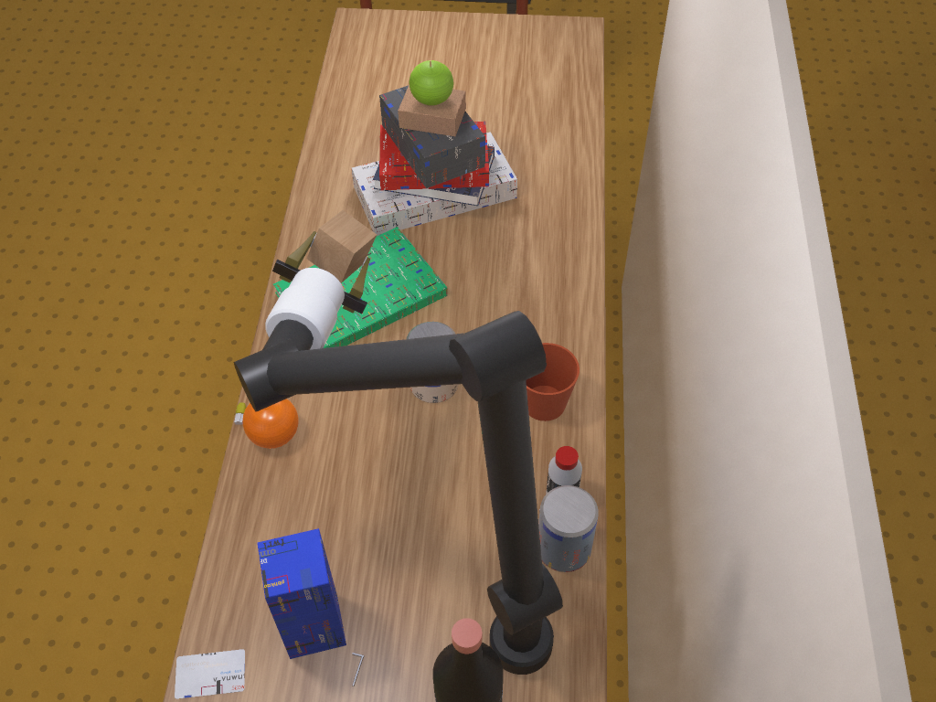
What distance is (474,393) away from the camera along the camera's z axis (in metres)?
0.925

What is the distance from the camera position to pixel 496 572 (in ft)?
4.529

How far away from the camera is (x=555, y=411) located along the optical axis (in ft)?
4.920

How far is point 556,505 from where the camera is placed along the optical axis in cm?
131.6

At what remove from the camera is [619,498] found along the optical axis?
7.875 ft

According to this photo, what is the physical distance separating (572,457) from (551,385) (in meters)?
0.206

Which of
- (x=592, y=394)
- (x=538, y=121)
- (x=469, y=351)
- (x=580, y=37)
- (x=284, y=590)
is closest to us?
(x=469, y=351)

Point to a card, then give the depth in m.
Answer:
(209, 674), 1.302 m

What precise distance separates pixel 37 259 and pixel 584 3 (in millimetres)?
1964

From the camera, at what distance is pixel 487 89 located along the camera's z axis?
1.974 m

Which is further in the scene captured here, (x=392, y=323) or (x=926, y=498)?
(x=926, y=498)

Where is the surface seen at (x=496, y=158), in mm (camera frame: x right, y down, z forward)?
(50, -333, 1791)

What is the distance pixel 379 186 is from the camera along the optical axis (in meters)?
1.743

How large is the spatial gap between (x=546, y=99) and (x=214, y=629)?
1.141 metres

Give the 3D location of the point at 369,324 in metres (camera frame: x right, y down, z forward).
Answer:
(-0.152, -0.040, 1.608)

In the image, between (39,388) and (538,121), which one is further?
(39,388)

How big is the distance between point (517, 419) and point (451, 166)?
2.581 feet

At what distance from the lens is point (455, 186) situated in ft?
5.631

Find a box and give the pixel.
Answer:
[432,115]
